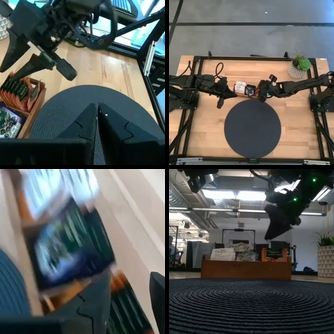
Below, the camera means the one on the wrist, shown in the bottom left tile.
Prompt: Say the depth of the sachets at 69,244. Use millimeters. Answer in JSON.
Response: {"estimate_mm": 175}

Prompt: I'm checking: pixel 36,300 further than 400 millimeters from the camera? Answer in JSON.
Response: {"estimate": false}

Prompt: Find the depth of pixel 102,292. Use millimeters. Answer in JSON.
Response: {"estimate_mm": 77}

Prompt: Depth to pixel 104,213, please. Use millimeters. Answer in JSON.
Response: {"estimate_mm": 269}

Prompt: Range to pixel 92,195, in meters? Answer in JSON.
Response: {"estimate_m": 0.188}

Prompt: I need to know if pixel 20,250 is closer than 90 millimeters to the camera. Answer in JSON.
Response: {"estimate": false}

